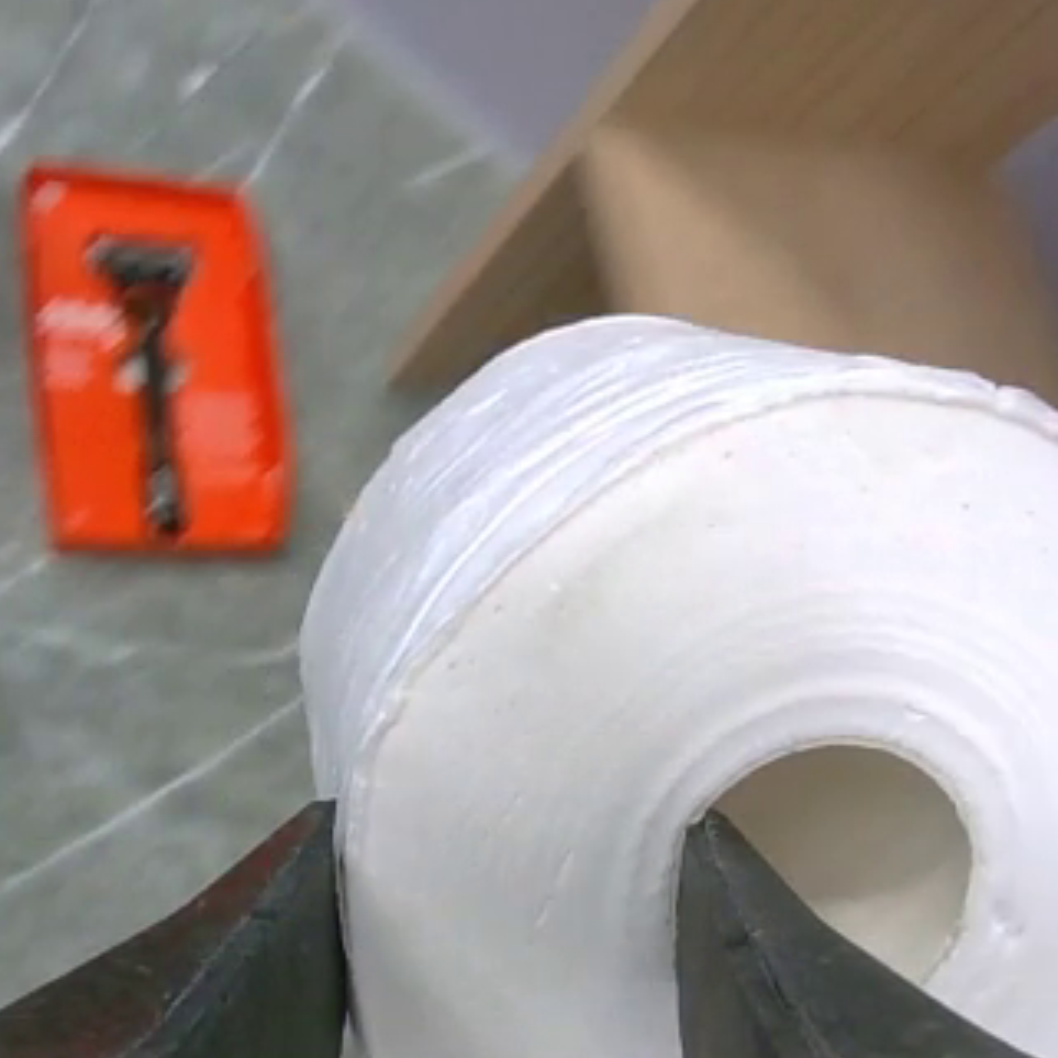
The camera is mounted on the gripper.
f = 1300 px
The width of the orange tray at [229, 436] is 10.4 centimetres.
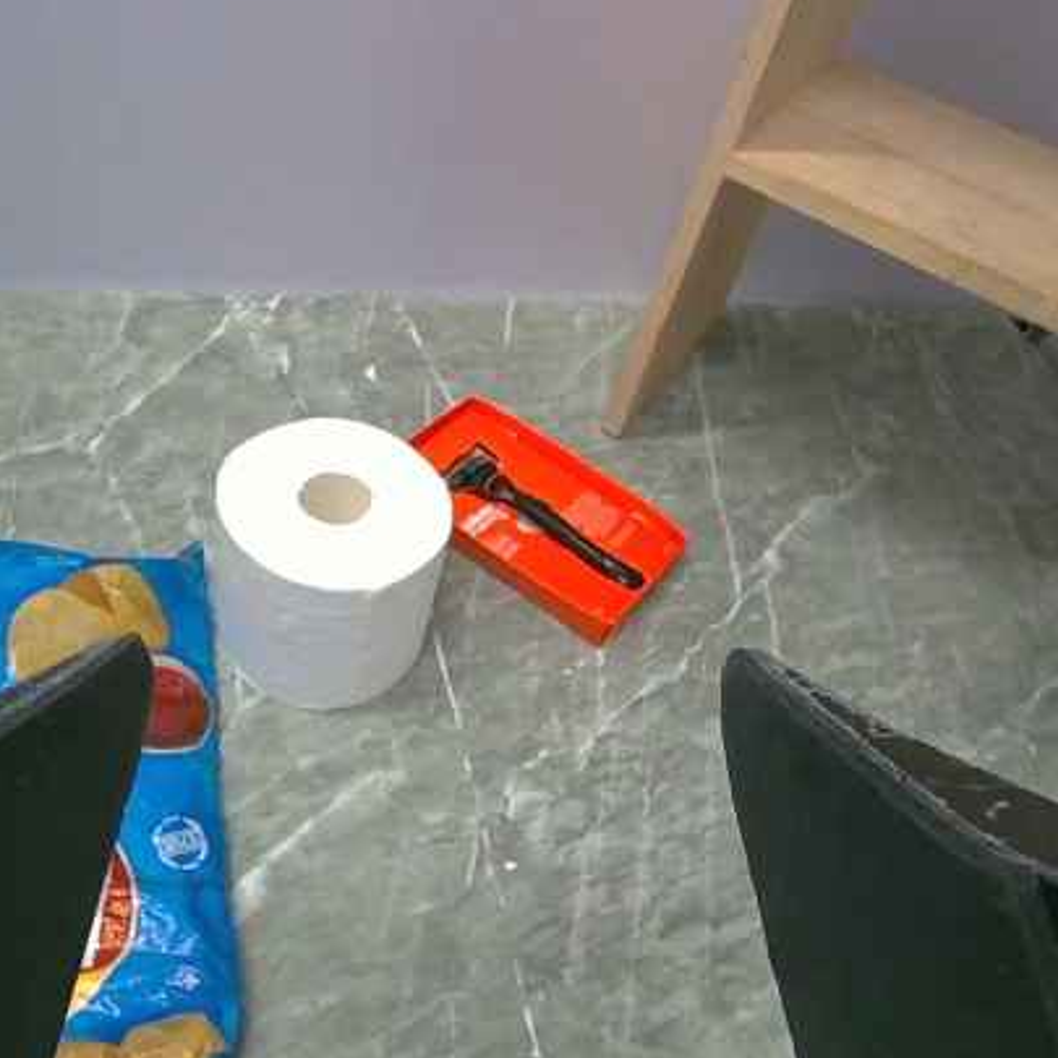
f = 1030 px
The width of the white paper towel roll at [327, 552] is 10.1 centimetres.
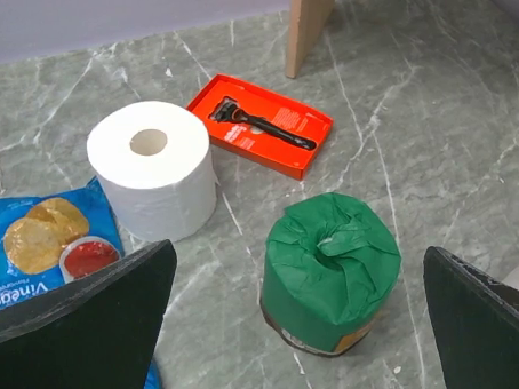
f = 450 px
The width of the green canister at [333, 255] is 10.6 centimetres.
